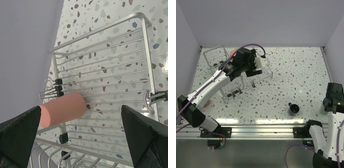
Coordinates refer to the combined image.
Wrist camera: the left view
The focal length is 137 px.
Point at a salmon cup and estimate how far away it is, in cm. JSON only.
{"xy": [63, 109], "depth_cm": 36.1}
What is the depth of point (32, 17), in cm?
46.9
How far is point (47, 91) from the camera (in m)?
0.600
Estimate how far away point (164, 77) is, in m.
0.328
